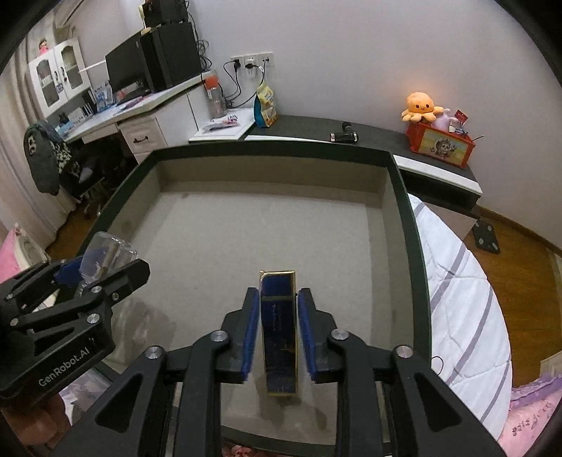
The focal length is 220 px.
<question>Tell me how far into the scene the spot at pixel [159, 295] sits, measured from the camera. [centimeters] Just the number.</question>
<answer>17.0</answer>
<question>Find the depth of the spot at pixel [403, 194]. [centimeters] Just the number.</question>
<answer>14.4</answer>
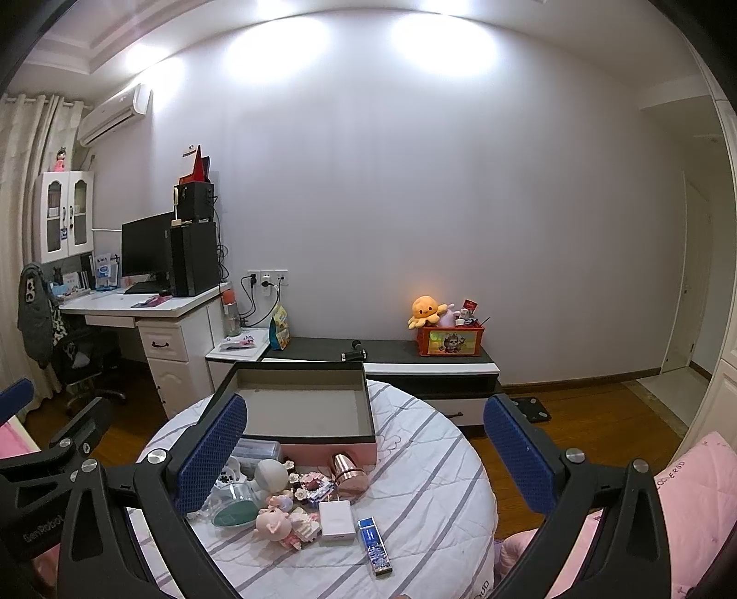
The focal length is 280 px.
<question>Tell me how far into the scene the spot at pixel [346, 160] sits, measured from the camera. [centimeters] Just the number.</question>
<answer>134.9</answer>
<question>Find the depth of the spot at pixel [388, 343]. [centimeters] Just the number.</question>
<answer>156.7</answer>
